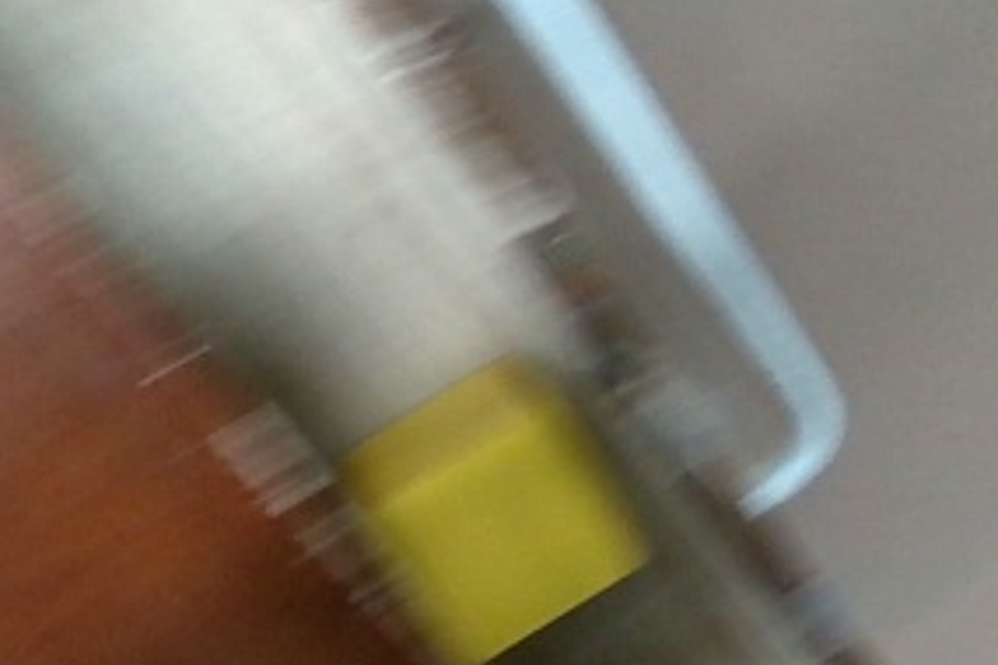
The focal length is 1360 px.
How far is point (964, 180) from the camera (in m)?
0.499
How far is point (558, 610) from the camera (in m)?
0.327
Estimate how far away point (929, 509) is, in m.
0.542
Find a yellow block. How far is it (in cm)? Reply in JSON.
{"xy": [499, 516], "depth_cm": 31.7}
